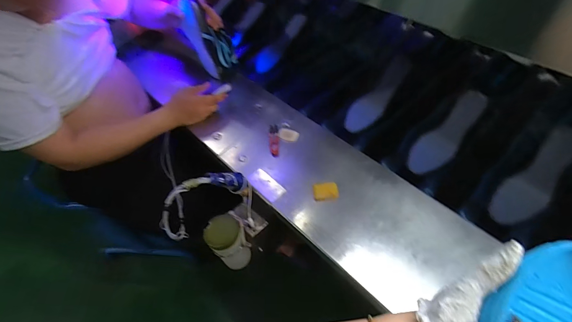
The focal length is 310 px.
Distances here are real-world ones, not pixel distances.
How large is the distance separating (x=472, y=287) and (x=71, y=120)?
2.697ft

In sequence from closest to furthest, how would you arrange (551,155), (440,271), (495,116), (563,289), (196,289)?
(563,289)
(440,271)
(551,155)
(495,116)
(196,289)

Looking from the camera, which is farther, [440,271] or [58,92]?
[58,92]

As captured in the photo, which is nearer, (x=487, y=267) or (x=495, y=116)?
(x=487, y=267)

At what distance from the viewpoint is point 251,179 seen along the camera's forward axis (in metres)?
0.687

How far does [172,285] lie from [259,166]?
2.805ft

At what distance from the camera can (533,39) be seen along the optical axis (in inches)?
27.99

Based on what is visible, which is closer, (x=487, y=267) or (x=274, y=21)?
(x=487, y=267)

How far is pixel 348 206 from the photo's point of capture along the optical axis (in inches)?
24.48

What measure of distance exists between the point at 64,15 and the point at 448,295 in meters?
0.876

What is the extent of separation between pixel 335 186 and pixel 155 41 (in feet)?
3.233

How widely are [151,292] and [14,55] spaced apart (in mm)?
1024

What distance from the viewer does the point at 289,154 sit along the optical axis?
73.1 cm

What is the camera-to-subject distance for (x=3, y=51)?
0.583 metres

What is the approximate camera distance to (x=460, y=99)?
2.466 feet

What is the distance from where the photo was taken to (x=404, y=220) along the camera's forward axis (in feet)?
1.955

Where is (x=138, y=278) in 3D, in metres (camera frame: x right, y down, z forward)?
(-0.624, 0.495, 1.294)

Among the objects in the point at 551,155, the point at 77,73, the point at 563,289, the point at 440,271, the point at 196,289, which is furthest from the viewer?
the point at 196,289

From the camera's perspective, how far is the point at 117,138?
0.744 m

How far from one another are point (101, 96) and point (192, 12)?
0.317 m

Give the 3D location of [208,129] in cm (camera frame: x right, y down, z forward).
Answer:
(-20.5, -8.3, 81.4)

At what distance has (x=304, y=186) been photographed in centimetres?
66.8

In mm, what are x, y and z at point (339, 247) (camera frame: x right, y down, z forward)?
(101, 163, 577)
